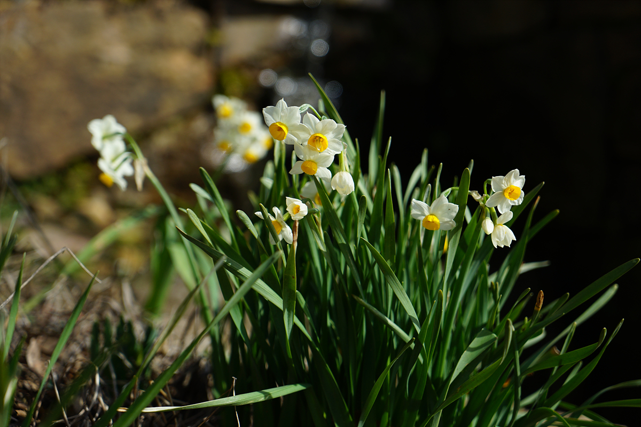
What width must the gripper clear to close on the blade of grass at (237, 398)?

About 0.9 cm

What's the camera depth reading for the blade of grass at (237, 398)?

About 37.9 cm

